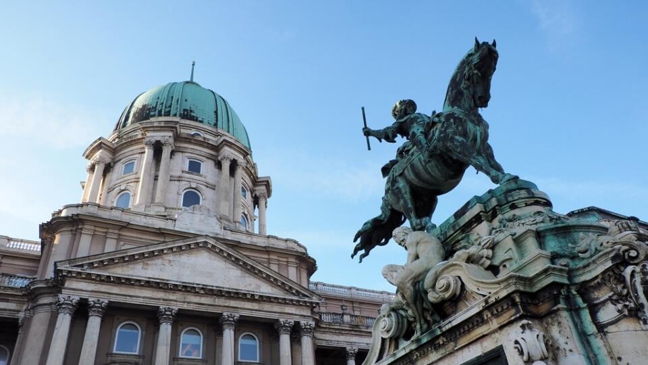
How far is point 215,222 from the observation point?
34000mm

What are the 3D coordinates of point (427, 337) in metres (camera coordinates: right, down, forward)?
(0.90, 1.34, 4.20)

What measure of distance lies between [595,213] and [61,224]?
3077 centimetres

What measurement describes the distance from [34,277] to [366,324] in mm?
20374

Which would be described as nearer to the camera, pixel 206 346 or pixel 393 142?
pixel 393 142

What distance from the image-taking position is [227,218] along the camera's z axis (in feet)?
128

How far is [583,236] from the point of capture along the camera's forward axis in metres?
3.77

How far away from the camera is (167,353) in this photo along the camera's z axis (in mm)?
23875

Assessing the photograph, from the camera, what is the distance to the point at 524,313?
3.36m

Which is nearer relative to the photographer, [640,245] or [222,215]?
[640,245]

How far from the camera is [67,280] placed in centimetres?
2383

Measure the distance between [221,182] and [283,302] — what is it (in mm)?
16691

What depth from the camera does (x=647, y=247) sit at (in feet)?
10.1

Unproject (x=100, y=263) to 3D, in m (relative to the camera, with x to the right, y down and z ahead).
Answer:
(-11.44, 4.14, 24.84)

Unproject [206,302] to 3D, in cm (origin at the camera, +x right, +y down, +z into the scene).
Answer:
(-634, 649, 2625)

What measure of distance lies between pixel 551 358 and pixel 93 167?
45.1 meters

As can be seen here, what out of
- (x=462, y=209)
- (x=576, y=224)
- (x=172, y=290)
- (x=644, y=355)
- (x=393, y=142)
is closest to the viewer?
(x=644, y=355)

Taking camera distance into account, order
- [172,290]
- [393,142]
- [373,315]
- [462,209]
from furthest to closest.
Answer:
[373,315] → [172,290] → [393,142] → [462,209]

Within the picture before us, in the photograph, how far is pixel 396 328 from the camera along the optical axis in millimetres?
4695

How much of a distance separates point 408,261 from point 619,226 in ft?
6.17

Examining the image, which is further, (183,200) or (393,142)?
(183,200)

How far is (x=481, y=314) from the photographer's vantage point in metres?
3.65

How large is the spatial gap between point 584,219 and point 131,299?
2465 cm
